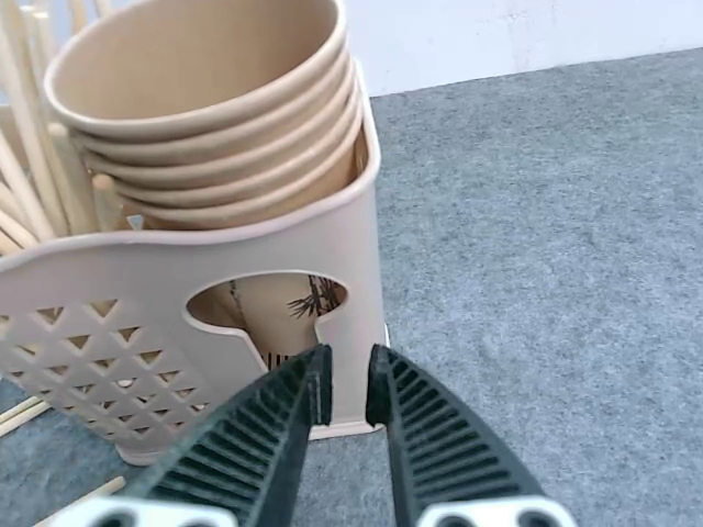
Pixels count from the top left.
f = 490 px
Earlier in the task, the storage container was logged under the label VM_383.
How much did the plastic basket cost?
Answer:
I can't tell what the basket cost from a photo.
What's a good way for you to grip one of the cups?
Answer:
Pinch the cup gently at its rim, since squeezing hard could crush its thin wall.
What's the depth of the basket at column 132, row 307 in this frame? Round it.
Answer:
0.15 m
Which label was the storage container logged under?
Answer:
It was logged under the label VM_383.
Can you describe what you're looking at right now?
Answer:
I see a pale plastic basket holding a stack of nested paper cups and some thin wooden sticks, standing on a grey, felt-like surface with my dark ridged gripper fingers in front of it.
